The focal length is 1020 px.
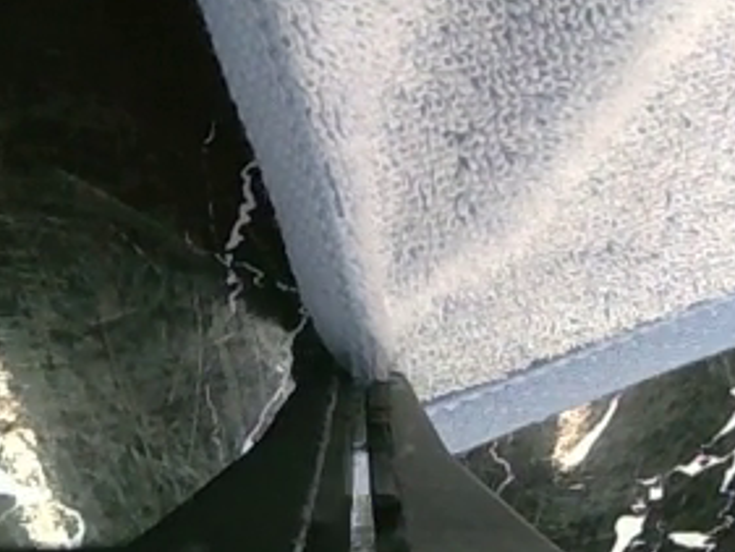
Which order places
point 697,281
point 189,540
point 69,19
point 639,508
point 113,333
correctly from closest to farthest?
point 189,540 → point 69,19 → point 113,333 → point 697,281 → point 639,508

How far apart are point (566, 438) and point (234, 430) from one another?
0.065 m

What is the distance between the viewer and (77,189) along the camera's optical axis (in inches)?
5.06

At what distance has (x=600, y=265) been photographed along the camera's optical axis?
157mm

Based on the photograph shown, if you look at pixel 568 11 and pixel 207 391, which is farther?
pixel 207 391

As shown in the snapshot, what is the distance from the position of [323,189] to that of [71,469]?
0.064 m

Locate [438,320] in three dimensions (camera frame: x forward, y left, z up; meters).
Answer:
(0.152, -0.011, -0.007)

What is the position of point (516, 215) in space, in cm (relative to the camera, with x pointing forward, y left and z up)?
(14.6, -2.1, 0.9)

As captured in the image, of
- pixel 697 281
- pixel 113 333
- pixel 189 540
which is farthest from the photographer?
pixel 697 281

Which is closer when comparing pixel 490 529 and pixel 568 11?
pixel 490 529

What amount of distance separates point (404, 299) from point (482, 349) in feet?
0.062

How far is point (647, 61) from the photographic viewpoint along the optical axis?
0.138 metres

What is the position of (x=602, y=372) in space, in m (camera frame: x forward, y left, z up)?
(0.171, -0.040, -0.016)

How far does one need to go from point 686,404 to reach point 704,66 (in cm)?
7.8

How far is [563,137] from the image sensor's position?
0.462ft

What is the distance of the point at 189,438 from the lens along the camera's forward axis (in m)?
0.162

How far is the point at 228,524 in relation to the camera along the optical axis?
0.286ft

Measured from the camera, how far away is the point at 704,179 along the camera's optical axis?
154mm

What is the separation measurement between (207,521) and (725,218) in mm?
105

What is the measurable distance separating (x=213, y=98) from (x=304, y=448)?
45 millimetres

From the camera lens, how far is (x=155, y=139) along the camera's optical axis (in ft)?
0.418

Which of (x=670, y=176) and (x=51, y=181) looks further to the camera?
(x=670, y=176)

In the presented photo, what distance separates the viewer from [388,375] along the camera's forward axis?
0.153 metres
